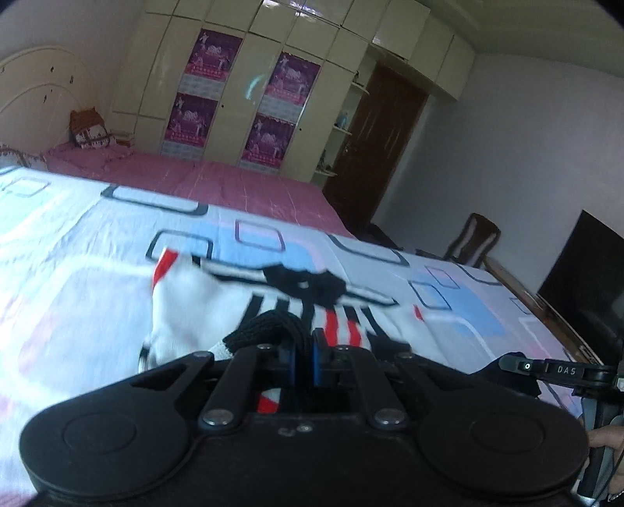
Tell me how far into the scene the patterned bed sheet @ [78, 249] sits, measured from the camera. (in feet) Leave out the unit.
1.1
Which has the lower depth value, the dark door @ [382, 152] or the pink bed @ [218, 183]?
pink bed
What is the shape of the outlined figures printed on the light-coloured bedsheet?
Rounded rectangles
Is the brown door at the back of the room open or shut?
Shut
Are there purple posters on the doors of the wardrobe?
Yes, there are.
